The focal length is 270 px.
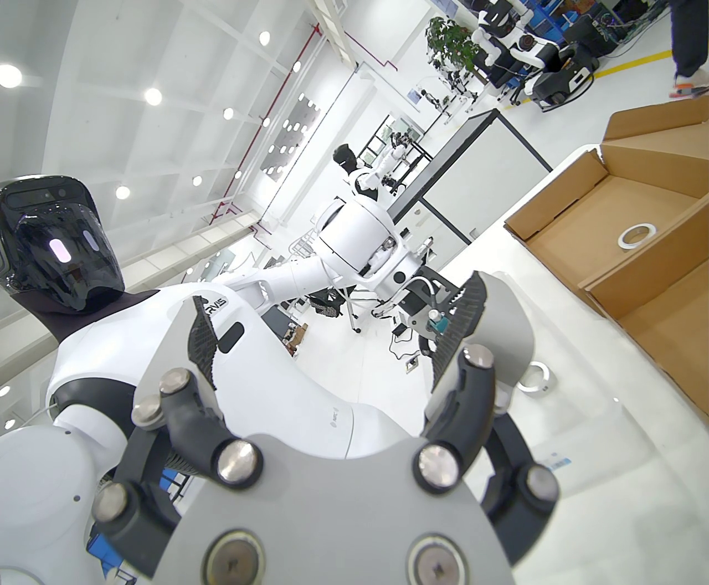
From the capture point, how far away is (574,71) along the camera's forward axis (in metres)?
2.42

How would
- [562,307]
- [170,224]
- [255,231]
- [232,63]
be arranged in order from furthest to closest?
1. [255,231]
2. [170,224]
3. [232,63]
4. [562,307]

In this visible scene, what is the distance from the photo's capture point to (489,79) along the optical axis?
2.77 m

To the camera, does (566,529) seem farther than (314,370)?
No

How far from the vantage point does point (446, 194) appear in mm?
977

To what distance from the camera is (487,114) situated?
87.8 cm

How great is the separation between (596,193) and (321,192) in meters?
5.61

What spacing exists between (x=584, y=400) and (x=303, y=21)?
6.53 meters

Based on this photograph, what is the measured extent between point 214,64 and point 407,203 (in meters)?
4.49

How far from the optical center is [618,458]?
238 millimetres

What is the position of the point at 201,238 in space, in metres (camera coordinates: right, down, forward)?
(-2.978, -0.922, 5.646)

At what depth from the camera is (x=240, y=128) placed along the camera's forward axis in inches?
199.34

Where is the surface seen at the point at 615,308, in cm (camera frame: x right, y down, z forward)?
(35.9, 3.4, 32.1)

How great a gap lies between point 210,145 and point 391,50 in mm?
3703

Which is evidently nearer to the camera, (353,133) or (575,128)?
(575,128)

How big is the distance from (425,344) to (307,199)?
5.85 meters

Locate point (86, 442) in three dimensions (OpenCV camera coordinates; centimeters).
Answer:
(-28.2, 17.8, 27.7)

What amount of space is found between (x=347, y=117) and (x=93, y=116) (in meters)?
4.09

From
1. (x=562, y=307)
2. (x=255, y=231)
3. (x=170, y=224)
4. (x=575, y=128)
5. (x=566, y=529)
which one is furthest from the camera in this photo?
(x=255, y=231)

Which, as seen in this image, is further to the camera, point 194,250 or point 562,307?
point 194,250

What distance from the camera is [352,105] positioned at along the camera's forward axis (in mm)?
5255

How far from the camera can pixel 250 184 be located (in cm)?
601.9

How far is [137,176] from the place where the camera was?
3.87m
